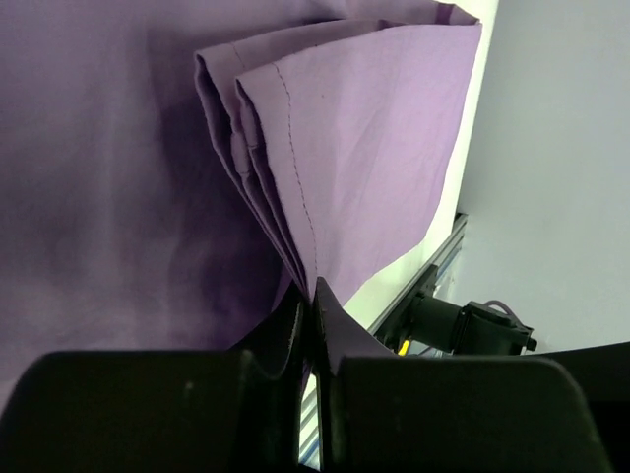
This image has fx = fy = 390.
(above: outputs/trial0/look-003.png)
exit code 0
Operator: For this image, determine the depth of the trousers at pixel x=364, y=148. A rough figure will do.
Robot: Roughly 8 in.
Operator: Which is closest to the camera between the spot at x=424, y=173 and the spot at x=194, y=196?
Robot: The spot at x=194, y=196.
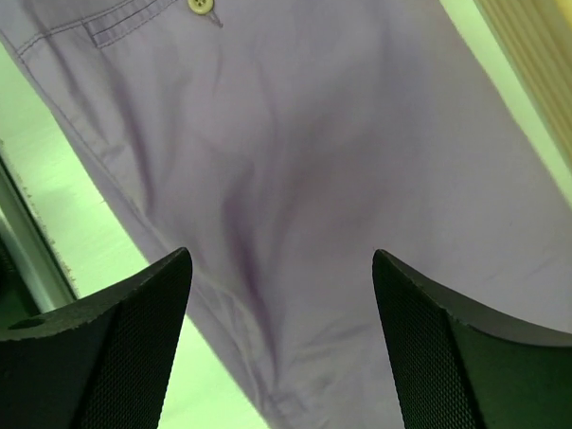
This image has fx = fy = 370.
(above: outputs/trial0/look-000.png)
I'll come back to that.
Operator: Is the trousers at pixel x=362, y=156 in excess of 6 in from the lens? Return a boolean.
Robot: True
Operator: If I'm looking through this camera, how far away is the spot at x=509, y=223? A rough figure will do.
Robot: Roughly 9 in.
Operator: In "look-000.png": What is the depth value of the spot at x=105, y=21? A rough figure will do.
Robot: Roughly 8 in.
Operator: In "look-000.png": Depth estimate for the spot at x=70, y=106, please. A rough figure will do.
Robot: Roughly 8 in.
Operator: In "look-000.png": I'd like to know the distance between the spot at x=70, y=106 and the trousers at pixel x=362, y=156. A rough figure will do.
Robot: Roughly 6 in.
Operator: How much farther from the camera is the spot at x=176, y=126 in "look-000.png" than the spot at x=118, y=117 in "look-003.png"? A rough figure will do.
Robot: 4 in.
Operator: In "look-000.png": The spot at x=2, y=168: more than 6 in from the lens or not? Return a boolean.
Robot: True
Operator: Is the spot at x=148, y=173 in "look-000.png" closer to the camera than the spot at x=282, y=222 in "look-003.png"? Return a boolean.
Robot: False
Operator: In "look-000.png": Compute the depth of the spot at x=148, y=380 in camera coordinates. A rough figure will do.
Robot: Roughly 4 in.
